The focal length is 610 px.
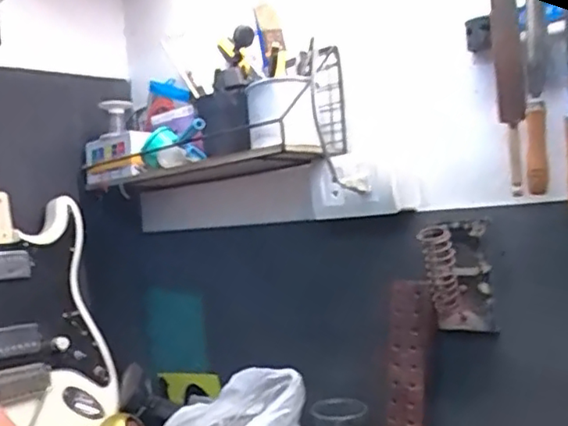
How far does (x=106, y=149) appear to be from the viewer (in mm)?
958

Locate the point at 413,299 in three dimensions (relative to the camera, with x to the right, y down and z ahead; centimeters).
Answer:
(15.0, 10.0, 72.2)

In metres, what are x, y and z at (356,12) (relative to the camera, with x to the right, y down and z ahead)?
(0.080, -0.221, 0.673)

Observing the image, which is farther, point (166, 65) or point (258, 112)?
point (166, 65)

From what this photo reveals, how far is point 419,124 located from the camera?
0.78 m

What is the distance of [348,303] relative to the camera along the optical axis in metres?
0.83

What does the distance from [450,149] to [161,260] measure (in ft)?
1.68

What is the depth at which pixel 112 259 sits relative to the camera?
1066mm

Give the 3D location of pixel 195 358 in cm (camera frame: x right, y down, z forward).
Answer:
(-14.5, 23.9, 100.9)

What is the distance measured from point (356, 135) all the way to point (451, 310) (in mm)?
375

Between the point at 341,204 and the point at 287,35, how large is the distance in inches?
9.56

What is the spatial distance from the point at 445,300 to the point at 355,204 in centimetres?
15.5

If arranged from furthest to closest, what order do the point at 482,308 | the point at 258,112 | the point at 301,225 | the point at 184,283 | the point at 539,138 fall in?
the point at 184,283 → the point at 301,225 → the point at 258,112 → the point at 482,308 → the point at 539,138

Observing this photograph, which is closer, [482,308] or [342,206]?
[482,308]

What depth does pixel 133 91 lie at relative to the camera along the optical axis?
3.563 ft

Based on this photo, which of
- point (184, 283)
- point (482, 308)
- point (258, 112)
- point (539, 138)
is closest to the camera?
point (539, 138)

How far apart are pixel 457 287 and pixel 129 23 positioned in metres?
0.75

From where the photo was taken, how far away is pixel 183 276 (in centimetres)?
101.2

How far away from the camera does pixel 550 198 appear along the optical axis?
0.62 metres

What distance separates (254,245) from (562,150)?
461 mm

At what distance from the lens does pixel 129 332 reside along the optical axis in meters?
1.08

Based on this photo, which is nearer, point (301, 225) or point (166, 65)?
point (301, 225)

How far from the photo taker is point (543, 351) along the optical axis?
2.213 feet
